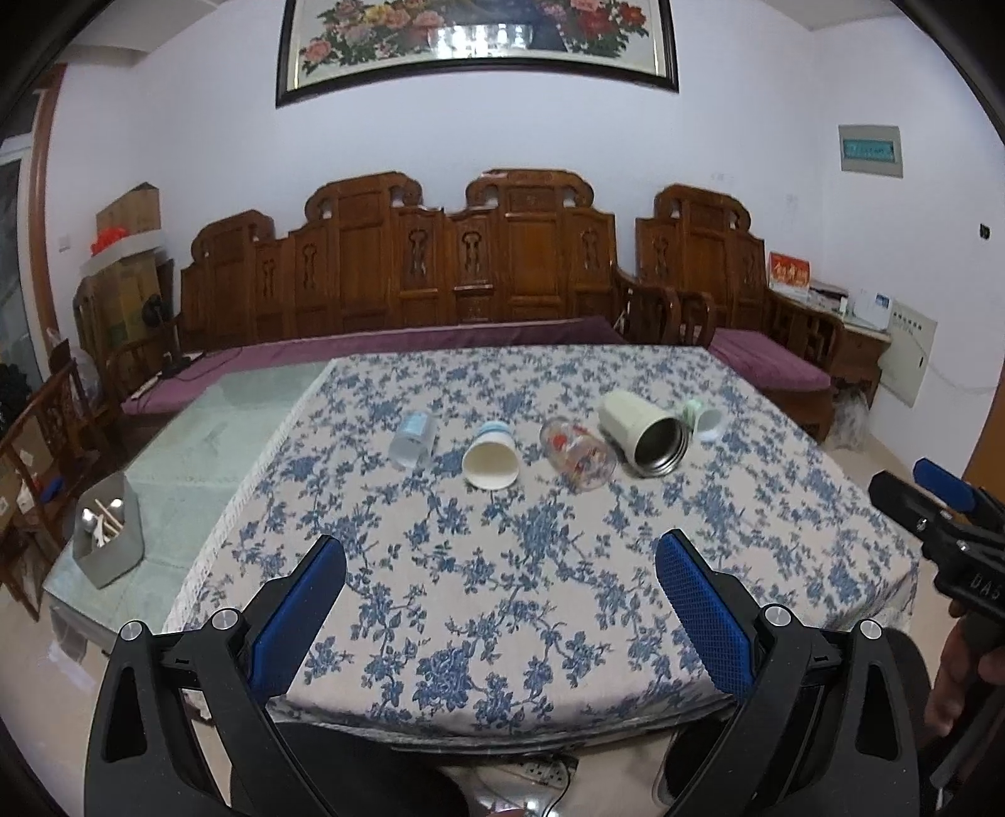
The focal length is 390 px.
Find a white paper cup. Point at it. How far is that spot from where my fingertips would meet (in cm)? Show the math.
Where the fingertips would meet: at (501, 528), depth ≈ 13.1 cm
White paper cup: at (490, 464), depth ≈ 48.1 cm
Forward = object depth − fingertip depth = 48.1 − 13.1 = 35.0 cm
Right of the fingertips ≈ -1.4 cm
Down from the fingertips ≈ 1.1 cm
Total distance = √(forward² + right² + down²) = √(35.0² + (-1.4)² + 1.1²) = 35.0 cm
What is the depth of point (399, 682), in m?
0.27
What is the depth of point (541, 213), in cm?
140.4
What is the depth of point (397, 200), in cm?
137.2
